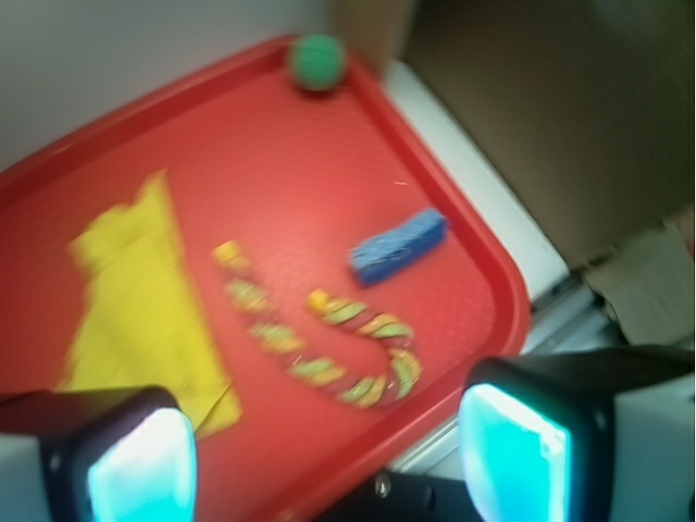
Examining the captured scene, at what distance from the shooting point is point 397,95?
306mm

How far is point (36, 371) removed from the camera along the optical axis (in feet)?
0.762

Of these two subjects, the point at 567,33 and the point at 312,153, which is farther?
the point at 312,153

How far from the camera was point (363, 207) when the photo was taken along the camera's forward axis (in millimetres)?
273

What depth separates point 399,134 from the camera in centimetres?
27.7

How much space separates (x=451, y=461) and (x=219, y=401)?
0.507 feet

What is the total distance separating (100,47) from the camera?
0.785 feet

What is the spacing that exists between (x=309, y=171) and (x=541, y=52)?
0.571 feet

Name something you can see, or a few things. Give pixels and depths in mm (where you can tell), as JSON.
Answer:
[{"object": "green ball", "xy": [319, 61], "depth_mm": 277}, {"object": "red tray", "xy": [327, 143], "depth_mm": 286}, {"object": "blue sponge", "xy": [397, 246], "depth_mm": 244}, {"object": "yellow cloth", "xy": [136, 305], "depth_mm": 235}, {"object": "striped rope toy", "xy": [314, 371]}]

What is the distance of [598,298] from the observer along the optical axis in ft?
0.820

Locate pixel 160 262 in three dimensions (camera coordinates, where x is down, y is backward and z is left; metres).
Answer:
(-0.003, -0.245, 0.118)

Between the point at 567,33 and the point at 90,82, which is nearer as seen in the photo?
the point at 567,33

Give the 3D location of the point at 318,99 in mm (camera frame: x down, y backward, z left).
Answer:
(-140, -297, 10)

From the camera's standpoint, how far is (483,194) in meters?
0.289

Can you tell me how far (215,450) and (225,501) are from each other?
0.032 meters

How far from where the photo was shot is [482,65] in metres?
0.257

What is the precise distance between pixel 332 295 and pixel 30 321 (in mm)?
216

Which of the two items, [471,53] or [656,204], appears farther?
[471,53]
